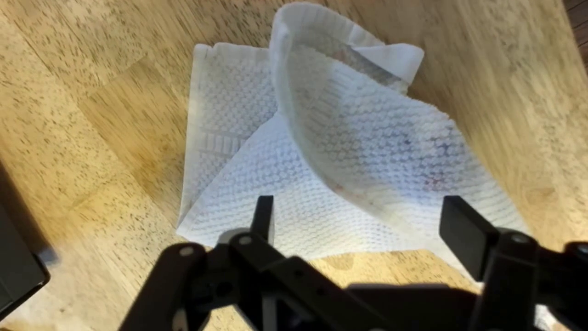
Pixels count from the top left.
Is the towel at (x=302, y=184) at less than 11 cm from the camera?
Nope

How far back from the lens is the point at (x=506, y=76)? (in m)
0.208 m

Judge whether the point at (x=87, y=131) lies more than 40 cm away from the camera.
Nope

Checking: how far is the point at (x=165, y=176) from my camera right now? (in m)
0.248 m

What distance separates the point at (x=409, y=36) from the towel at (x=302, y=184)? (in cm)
11.1 cm

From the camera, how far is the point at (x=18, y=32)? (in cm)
22.2 cm

